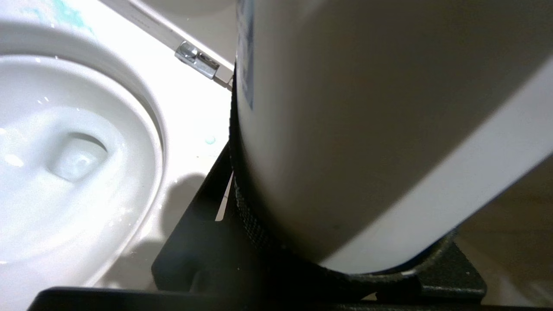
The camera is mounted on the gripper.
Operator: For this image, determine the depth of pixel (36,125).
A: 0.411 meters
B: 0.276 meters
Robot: A
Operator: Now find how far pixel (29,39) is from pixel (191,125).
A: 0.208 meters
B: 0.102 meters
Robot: A
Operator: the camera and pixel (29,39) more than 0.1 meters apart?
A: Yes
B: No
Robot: A
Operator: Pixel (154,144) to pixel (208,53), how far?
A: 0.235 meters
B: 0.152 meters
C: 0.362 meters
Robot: B
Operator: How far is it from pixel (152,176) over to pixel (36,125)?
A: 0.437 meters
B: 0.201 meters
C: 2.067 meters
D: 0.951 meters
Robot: B
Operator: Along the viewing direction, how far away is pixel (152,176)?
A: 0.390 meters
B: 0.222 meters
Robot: A
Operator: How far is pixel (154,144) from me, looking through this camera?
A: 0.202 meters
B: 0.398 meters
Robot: B
